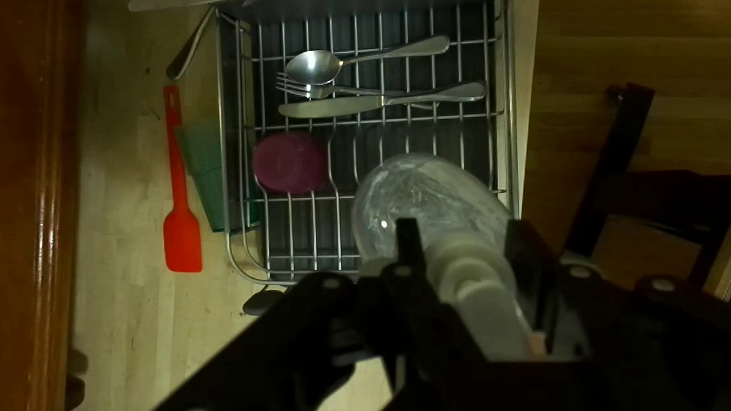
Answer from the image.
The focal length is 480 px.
The range from the camera to the spot at pixel (168, 259) is 27 inches.
As far as I can tell, the spot at pixel (244, 393) is 3 inches from the camera.
The range from the camera to the spot at pixel (312, 302) is 4 inches.
The spot at pixel (616, 382) is at a depth of 3 inches.
Measured from the camera, the spot at pixel (681, 22) is 52 inches away.
